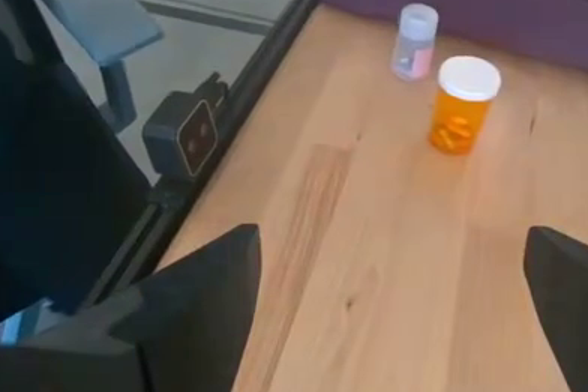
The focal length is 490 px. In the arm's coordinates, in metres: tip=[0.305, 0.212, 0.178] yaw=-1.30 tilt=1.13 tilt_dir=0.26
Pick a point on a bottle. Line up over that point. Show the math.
Bottle: pixel (461, 102)
Going straight down, the gripper lands: below the picture
Error right in the picture ≈ 0.072 m
Error up in the picture ≈ 0.217 m
Picture right, in the arm's axes = (cos(yaw), sin(yaw)) = (cos(-1.30), sin(-1.30)) = (0.267, -0.964)
Picture up, in the arm's axes = (-sin(yaw), cos(yaw)) = (0.964, 0.267)
Move = error right × picture right + error up × picture up = 0.072 × (0.267, -0.964) + 0.217 × (0.964, 0.267) = (0.228, -0.011) m
Goal = tip + move = (0.305, 0.212) + (0.228, -0.011) = (0.533, 0.201) m
Distance to move = √(0.228² + (-0.011)²) = 0.228 m
Lined up to begin with (within 0.02 m)? 0.228 ≥ 0.02, so no
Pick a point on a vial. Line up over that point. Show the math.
Vial: pixel (414, 42)
Going straight down, the gripper lands: below the picture
Error right in the picture ≈ 0.047 m
Error up in the picture ≈ 0.308 m
Picture right, in the arm's axes = (cos(yaw), sin(yaw)) = (cos(-1.30), sin(-1.30)) = (0.267, -0.964)
Picture up, in the arm's axes = (-sin(yaw), cos(yaw)) = (0.964, 0.267)
Move = error right × picture right + error up × picture up = 0.047 × (0.267, -0.964) + 0.308 × (0.964, 0.267) = (0.309, 0.037) m
Goal = tip + move = (0.305, 0.212) + (0.309, 0.037) = (0.614, 0.249) m
Distance to move = √(0.309² + 0.037²) = 0.311 m
Lined up to begin with (within 0.02 m)? 0.311 ≥ 0.02, so no
